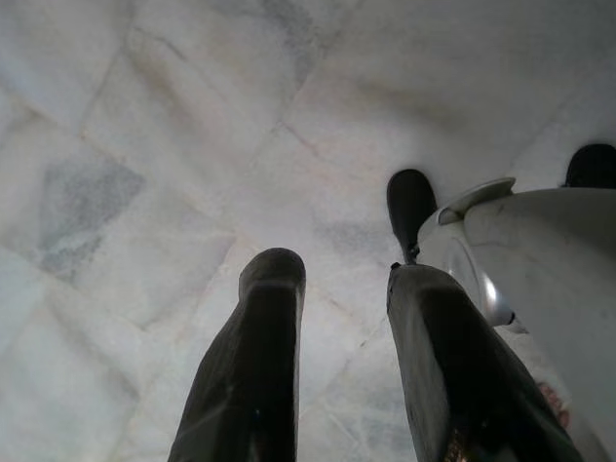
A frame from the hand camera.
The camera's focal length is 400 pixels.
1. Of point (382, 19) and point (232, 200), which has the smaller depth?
Point (382, 19) is closer.
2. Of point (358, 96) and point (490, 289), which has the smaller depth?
Point (490, 289) is closer.
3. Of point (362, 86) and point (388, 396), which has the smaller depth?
Point (362, 86) is closer.
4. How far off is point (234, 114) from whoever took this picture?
About 607 millimeters from the camera.
